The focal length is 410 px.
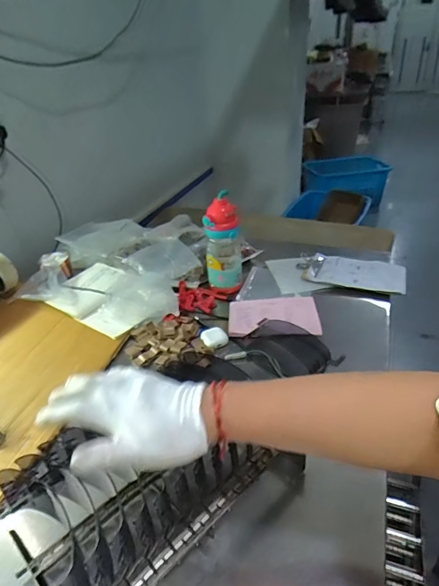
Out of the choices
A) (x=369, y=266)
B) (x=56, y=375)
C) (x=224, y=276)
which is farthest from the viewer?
(x=369, y=266)

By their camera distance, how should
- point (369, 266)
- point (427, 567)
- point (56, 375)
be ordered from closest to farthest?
point (56, 375) < point (369, 266) < point (427, 567)

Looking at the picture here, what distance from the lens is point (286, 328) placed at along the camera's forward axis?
2.484 ft

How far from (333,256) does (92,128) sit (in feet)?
4.737

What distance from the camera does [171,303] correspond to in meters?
0.850

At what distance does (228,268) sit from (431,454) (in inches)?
22.83

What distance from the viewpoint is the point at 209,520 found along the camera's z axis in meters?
0.428

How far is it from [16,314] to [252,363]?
1.619ft

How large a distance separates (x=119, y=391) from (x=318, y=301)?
551mm

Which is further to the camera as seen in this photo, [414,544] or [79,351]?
[414,544]

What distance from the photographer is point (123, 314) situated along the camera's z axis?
0.815 metres

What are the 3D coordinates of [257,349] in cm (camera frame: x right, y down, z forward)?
(6.7, 10.0, 72.1)

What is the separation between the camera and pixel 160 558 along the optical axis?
39.4 centimetres

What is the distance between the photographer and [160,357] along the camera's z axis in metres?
0.725

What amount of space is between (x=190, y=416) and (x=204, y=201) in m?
1.549

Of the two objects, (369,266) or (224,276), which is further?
(369,266)

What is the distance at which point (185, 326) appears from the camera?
779 mm

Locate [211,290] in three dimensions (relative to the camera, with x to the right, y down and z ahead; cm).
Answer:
(-1.7, -0.6, 90.2)

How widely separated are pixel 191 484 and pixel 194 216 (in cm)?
154.7

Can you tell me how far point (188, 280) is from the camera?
3.073 ft

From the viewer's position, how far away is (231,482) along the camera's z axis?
0.450m

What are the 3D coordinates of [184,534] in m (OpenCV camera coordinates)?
(-0.036, 0.242, 0.412)

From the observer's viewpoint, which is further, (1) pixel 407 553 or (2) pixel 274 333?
(1) pixel 407 553
